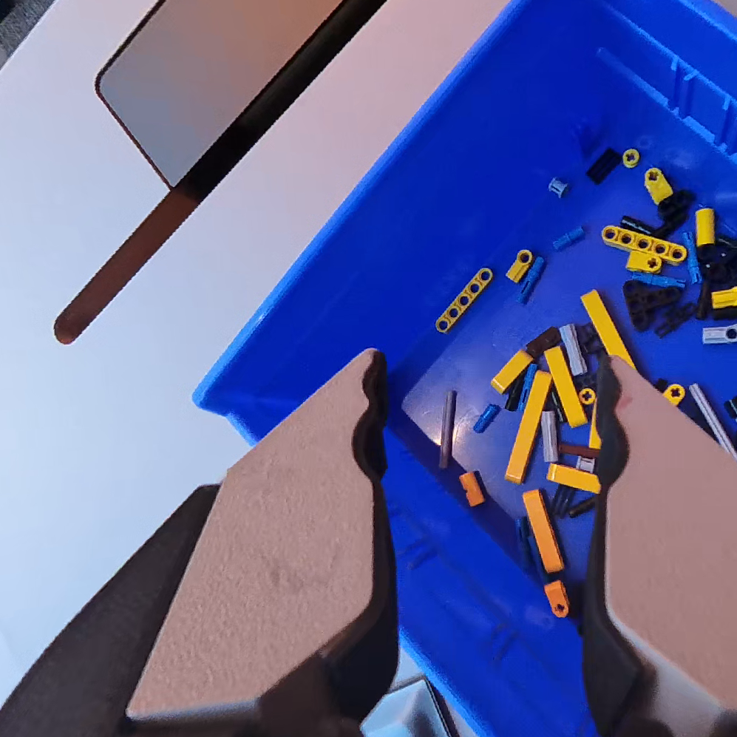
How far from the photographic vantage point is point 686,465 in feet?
0.282

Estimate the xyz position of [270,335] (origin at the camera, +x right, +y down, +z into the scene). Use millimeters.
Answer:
(-33, -11, 238)

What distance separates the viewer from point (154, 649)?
7.3 cm

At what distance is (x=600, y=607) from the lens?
0.066 m

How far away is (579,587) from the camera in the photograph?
260 mm

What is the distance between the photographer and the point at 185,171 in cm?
38.8

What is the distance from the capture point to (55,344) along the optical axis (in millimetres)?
422

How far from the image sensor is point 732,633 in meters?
0.060

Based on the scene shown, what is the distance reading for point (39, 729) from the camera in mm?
66

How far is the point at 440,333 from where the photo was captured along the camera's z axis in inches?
12.01
